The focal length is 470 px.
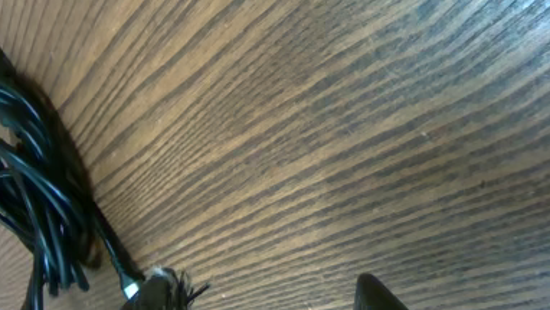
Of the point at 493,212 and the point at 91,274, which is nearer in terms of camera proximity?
the point at 493,212

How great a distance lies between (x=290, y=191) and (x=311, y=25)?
5.2 cm

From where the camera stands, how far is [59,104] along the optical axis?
22.2cm

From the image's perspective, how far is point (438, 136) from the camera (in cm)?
11.0

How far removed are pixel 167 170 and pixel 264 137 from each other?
5.6 centimetres

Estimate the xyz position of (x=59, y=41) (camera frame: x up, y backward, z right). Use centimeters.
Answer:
(5.0, -20.4, -9.5)

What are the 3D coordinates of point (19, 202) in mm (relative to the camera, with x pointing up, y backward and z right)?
(-24, -241, -131)

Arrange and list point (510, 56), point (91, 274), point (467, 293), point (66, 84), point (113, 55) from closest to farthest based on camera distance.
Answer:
1. point (510, 56)
2. point (467, 293)
3. point (113, 55)
4. point (66, 84)
5. point (91, 274)

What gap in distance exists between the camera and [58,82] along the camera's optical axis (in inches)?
8.52

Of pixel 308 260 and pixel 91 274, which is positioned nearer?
pixel 308 260

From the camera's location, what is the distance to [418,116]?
4.38 inches

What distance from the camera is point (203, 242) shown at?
0.184 meters

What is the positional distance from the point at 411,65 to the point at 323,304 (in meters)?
0.084

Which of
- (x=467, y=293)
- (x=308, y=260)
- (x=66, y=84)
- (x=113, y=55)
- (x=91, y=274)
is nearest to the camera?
(x=467, y=293)

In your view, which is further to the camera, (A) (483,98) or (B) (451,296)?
(B) (451,296)

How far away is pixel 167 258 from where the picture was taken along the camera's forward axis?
8.07 inches

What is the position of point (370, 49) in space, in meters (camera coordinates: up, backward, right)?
(0.026, -0.113, 0.023)

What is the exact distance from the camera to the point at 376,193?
0.126m

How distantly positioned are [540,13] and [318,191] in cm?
7.4

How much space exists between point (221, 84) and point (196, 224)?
0.200 feet

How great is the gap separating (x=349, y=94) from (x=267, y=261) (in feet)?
0.232

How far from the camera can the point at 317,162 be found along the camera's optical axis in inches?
5.32

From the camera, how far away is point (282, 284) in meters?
0.163
